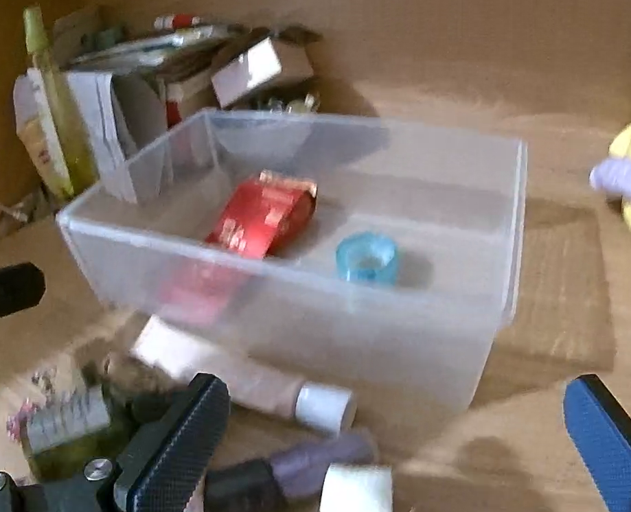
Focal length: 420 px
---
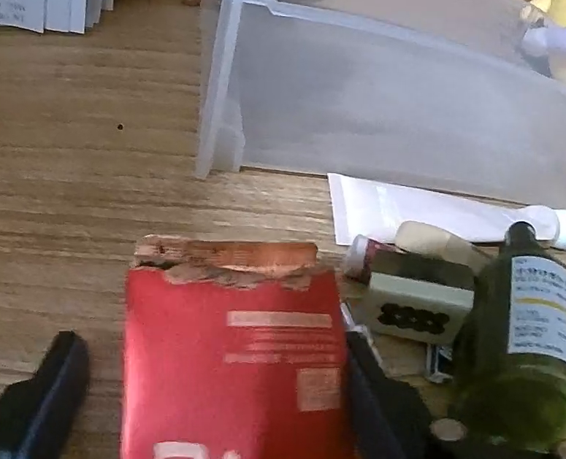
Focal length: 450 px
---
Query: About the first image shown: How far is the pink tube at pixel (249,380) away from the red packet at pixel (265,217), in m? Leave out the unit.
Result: 0.127
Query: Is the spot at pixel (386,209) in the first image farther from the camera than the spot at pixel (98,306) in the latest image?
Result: yes
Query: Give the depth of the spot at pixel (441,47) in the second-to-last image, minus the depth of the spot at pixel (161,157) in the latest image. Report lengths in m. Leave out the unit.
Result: 0.160
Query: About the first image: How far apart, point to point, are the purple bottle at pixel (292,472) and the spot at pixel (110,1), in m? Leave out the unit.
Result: 0.576
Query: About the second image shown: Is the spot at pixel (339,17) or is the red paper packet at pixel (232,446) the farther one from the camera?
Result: spot at pixel (339,17)
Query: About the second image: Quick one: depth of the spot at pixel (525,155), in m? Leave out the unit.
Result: 0.192
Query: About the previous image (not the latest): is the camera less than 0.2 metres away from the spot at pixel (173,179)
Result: no
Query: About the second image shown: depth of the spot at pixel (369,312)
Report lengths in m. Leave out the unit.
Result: 0.140
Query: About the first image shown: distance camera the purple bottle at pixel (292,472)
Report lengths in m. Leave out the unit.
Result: 0.154
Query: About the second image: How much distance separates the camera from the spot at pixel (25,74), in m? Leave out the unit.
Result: 0.193
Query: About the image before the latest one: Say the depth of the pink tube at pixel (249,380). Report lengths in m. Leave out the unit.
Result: 0.204
